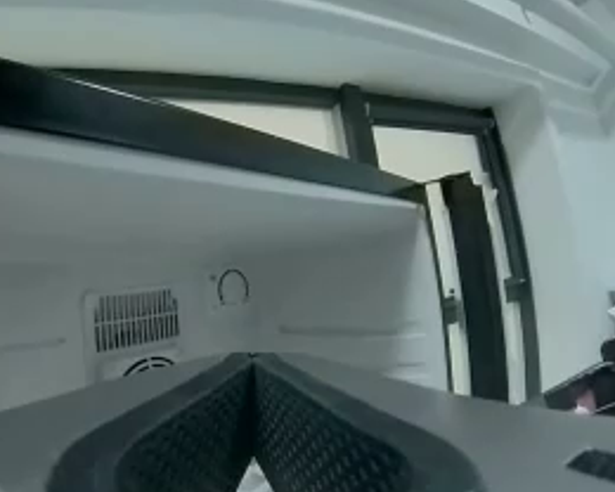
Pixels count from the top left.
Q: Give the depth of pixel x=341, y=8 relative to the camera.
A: 39.6 inches
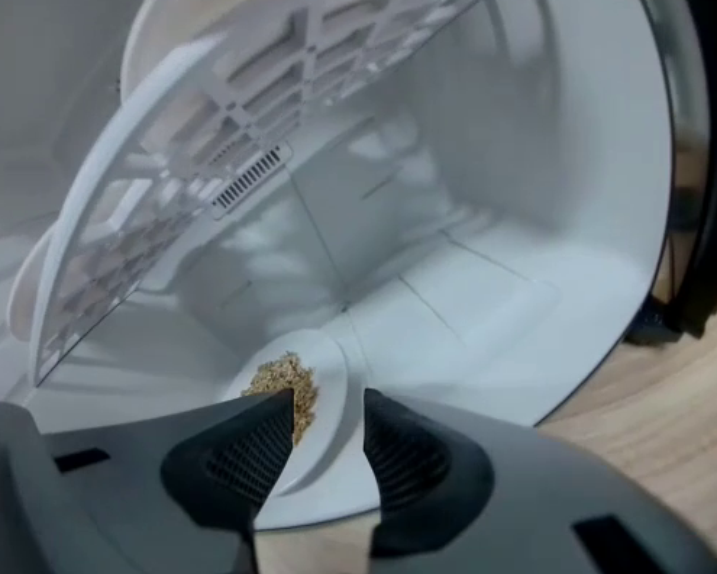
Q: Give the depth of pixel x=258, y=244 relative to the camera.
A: 8.4 inches
